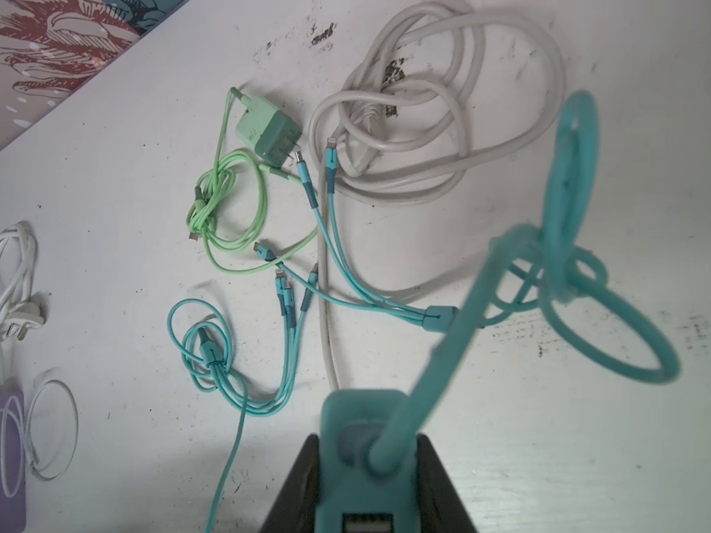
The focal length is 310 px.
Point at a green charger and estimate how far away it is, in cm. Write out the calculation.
Location: (268, 129)
Edges: (248, 147), (279, 109)
Size in the image = √((279 - 248)² + (147 - 109)²) = 49 px
Real size ≈ 4.2 cm
Distance = focal length · real size / size in the image = 310 · 4.2 / 49 = 26.6 cm
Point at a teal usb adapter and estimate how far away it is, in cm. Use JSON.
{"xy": [358, 518], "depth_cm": 6.9}
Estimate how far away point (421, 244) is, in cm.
23.6
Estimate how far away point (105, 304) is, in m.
0.367
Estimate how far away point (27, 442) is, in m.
0.390
